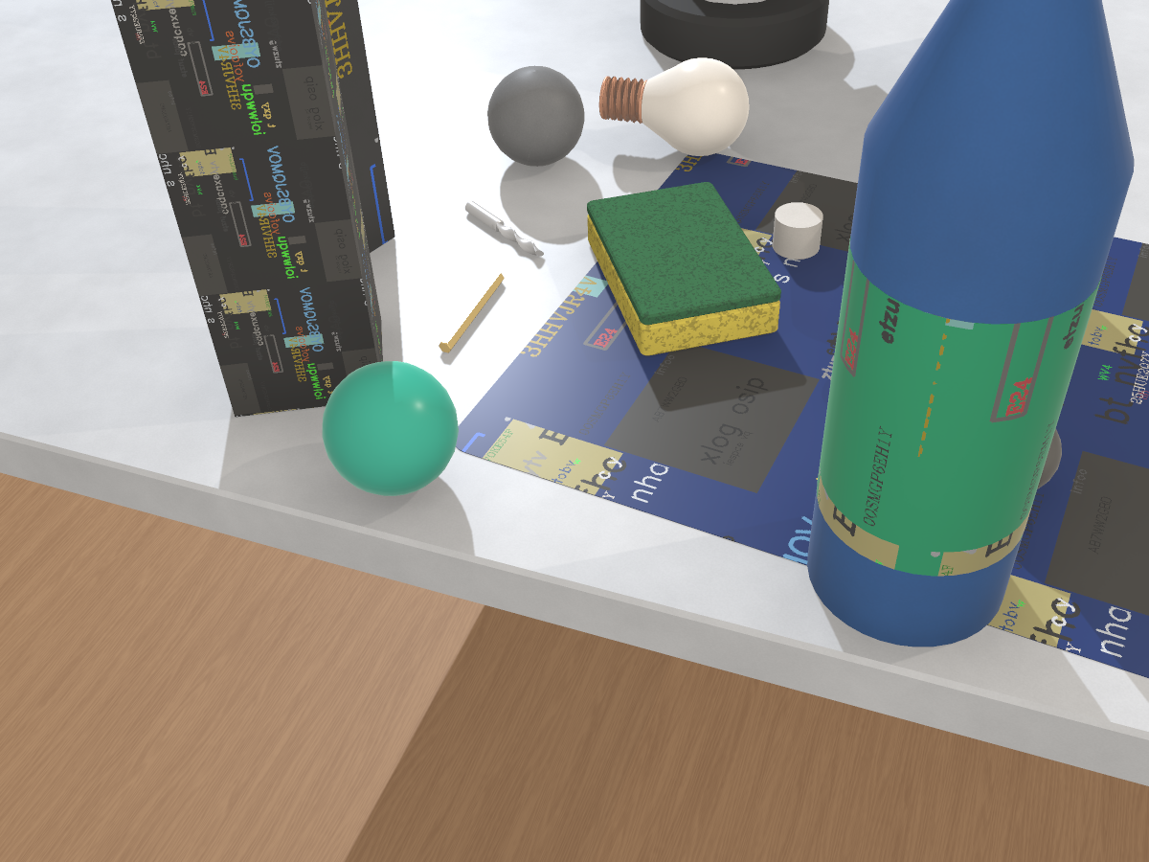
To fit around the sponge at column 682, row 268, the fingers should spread 0.08 meters.
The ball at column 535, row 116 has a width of 0.05 meters.
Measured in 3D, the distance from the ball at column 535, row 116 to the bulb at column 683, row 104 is 0.08 meters.
